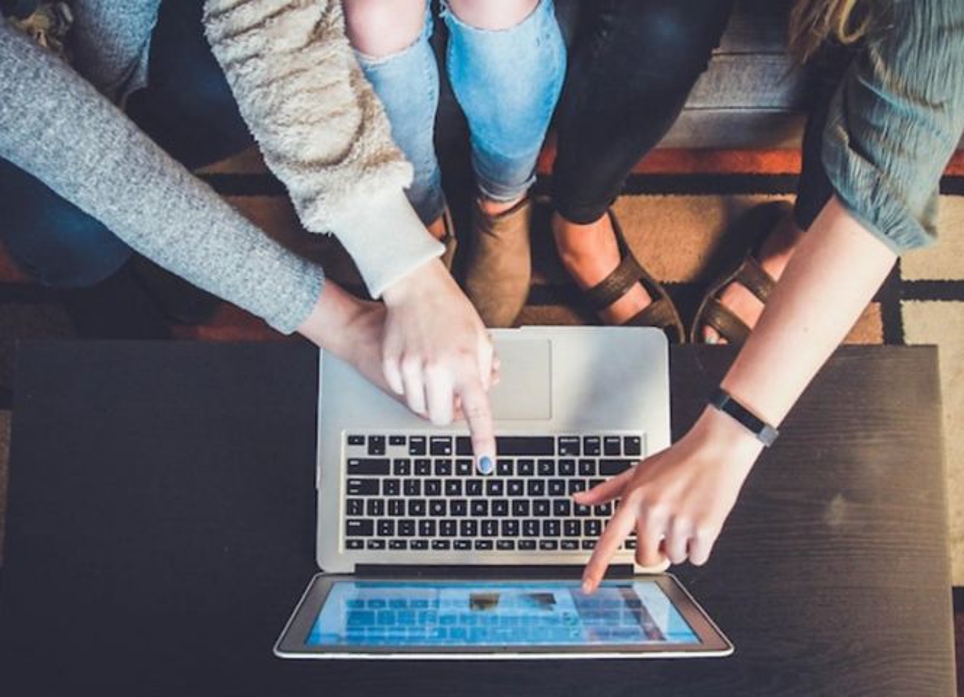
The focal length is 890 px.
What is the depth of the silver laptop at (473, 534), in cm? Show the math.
Edges: (273, 645), (732, 645)
Real span ~ 38.4 cm
Span in pixels = 732 - 273 = 459 px
Depth = focal length * real span / span in pixels = 890 * 38.4 / 459 = 74.5 cm
